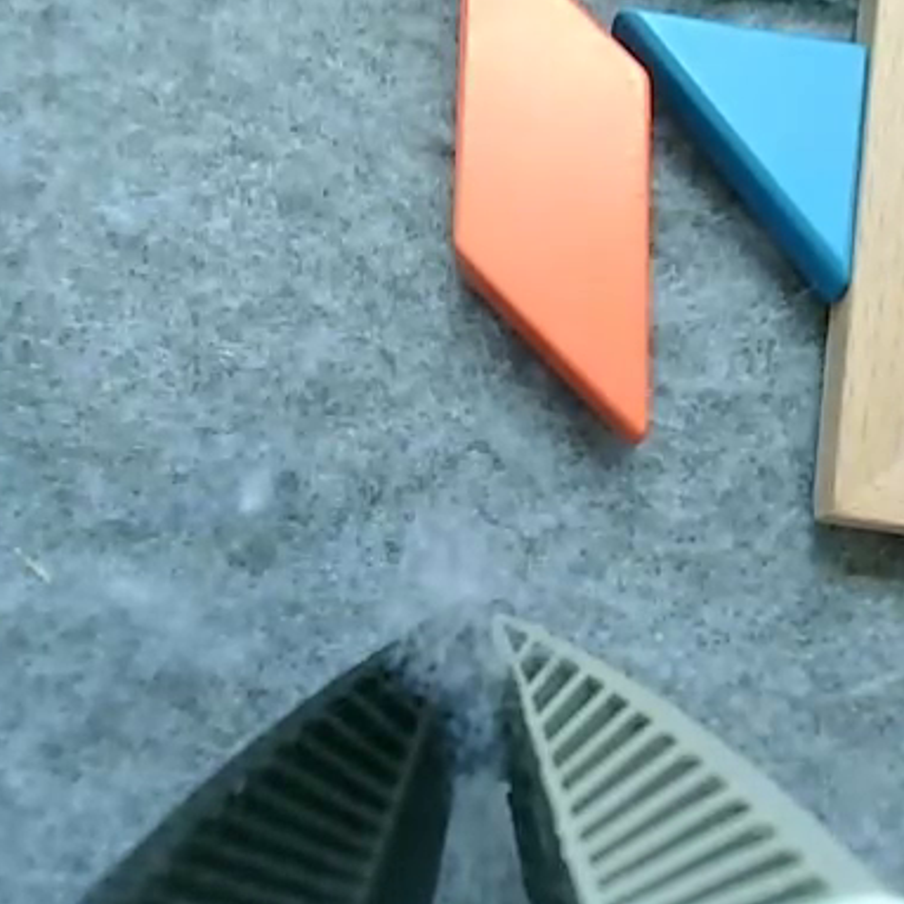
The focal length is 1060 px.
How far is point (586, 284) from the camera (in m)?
0.13
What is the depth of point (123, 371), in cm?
13.9
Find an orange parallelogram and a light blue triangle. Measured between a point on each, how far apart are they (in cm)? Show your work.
Orange parallelogram: pixel (553, 100), depth: about 13.7 cm
Light blue triangle: pixel (768, 100), depth: about 13.9 cm
Difference in the image plane: about 2.8 cm
Depth difference = 13.9 - 13.7 = 0.2 cm
Distance = sqrt(difference in the image plane^2 + depth difference^2) = sqrt(2.8^2 + 0.2^2) = 2.8 cm
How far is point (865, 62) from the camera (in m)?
0.14
